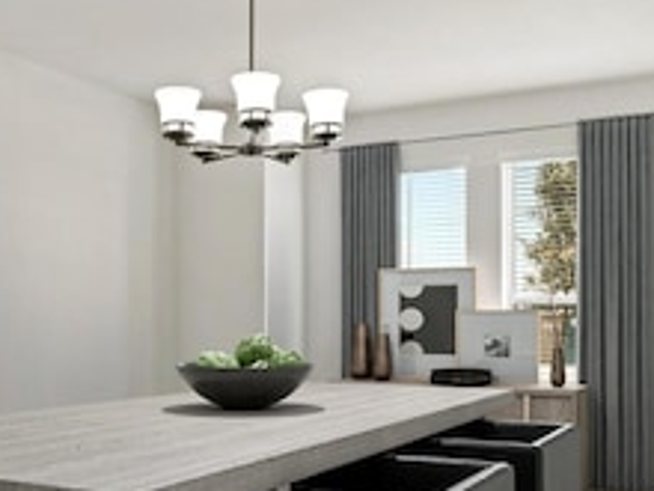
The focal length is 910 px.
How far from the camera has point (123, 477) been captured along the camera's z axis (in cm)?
149

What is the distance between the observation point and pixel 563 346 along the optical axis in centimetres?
572

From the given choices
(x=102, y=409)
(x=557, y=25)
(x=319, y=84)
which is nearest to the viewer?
(x=102, y=409)

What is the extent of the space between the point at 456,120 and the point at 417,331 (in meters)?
1.38

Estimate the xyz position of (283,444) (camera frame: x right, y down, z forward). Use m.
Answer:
(-0.09, 0.42, 1.87)

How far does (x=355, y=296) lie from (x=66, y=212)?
2.02m

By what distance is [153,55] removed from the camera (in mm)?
4894

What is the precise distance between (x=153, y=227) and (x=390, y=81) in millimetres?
1792

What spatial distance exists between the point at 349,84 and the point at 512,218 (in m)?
1.38

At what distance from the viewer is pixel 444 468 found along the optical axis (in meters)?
2.23

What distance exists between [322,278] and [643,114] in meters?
2.23

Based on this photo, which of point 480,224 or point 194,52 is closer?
point 194,52

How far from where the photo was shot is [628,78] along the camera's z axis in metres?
5.61

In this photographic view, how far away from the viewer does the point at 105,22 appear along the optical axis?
4367 millimetres

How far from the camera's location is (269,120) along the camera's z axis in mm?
3149

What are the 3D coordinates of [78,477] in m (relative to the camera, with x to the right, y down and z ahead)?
(-0.42, 0.39, 1.48)

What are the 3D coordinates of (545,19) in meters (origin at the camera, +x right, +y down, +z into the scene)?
(1.01, -1.05, 4.50)

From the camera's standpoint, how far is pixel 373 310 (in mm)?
6087

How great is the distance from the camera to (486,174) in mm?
6003

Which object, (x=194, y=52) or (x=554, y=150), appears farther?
(x=554, y=150)

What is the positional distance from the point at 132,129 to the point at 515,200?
2478mm

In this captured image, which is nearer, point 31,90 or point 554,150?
point 31,90

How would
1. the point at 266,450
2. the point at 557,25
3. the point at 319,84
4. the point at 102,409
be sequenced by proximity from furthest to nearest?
the point at 319,84 > the point at 557,25 > the point at 102,409 > the point at 266,450
